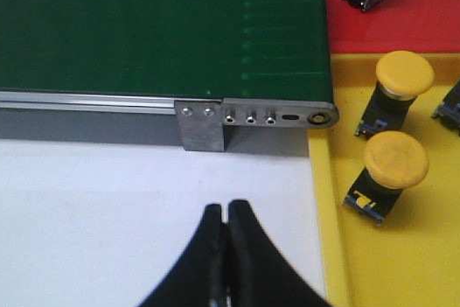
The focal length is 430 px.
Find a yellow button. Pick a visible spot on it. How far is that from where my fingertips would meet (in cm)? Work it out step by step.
Where the fingertips would meet: pixel (234, 236), depth ~ 11.7 cm
Yellow button: pixel (396, 159), depth ~ 26.1 cm
Forward = object depth - fingertip depth = 26.1 - 11.7 = 14.4 cm
Right of the fingertips ~ 10.1 cm
Down from the fingertips ~ -0.7 cm
Straight-line distance = sqrt(forward**2 + right**2 + down**2) = sqrt(14.4**2 + 10.1**2 + (-0.7)**2) = 17.6 cm
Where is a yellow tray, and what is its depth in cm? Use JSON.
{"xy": [423, 275], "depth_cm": 29.5}
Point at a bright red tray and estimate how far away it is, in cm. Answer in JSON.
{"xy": [445, 2], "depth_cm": 43.2}
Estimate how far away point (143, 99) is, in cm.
30.3
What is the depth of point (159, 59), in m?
0.317
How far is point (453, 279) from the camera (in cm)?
29.3
